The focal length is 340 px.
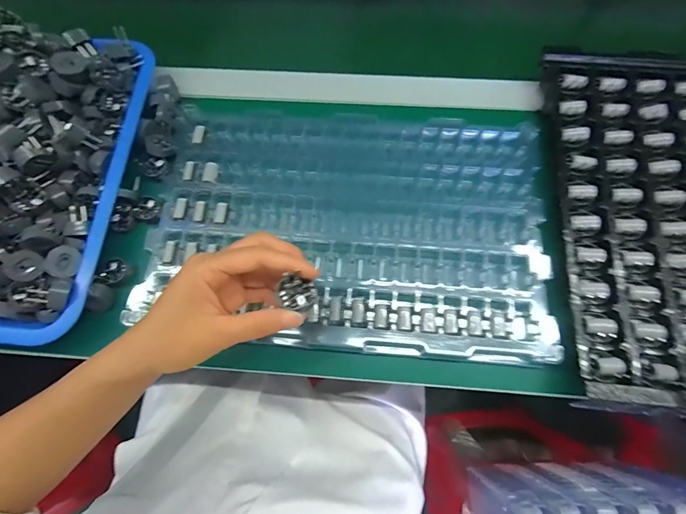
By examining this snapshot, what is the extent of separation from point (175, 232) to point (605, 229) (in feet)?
1.298

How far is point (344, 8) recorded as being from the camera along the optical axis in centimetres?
56.0

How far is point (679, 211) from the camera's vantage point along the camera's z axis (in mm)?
317

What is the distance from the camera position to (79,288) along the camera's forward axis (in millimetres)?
300

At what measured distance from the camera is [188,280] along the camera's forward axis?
0.217 meters

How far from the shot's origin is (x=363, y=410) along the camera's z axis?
48.4cm

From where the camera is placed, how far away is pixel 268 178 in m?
0.345

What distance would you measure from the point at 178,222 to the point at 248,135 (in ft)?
0.384

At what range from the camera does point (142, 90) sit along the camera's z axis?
1.196 ft

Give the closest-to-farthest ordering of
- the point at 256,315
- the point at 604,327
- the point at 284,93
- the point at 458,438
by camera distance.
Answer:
the point at 256,315 → the point at 604,327 → the point at 284,93 → the point at 458,438

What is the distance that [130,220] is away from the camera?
34.6 centimetres

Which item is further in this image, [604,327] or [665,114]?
[665,114]

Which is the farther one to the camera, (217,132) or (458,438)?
(458,438)

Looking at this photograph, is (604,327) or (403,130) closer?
(604,327)

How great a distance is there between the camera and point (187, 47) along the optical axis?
0.664m

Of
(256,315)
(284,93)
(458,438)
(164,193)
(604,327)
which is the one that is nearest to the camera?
(256,315)

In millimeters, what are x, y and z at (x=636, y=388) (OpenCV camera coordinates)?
(228, 102, 265)

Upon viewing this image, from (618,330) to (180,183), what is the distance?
414 mm

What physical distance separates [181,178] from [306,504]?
1.154 feet

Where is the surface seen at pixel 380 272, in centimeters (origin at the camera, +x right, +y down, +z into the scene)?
(3.4, 1.4, 31.4)

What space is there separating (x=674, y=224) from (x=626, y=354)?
13.5cm

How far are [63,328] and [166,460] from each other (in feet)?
0.575

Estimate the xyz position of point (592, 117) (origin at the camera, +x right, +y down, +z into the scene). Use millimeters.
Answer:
(252, -141, 345)
